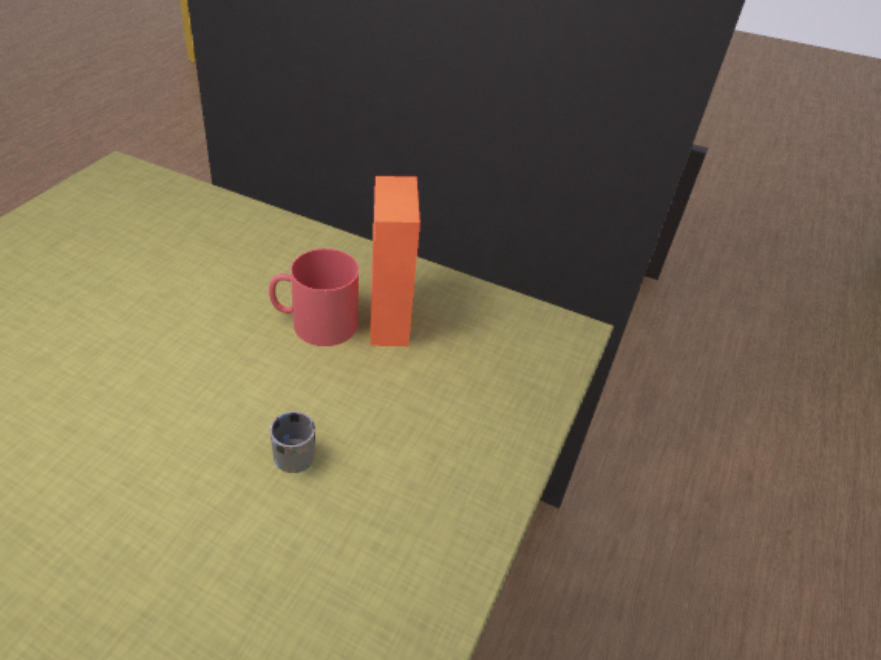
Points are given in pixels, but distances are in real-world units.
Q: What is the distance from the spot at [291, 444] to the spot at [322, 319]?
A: around 0.19 meters
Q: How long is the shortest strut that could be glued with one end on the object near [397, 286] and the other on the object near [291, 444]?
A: around 0.19 meters
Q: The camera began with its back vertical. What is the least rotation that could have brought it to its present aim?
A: around 43°
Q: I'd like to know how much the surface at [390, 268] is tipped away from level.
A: around 90°
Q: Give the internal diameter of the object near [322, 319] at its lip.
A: around 0.09 meters
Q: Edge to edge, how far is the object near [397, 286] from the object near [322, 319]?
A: around 0.02 meters
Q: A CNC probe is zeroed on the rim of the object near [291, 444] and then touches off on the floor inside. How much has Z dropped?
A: around 0.05 meters
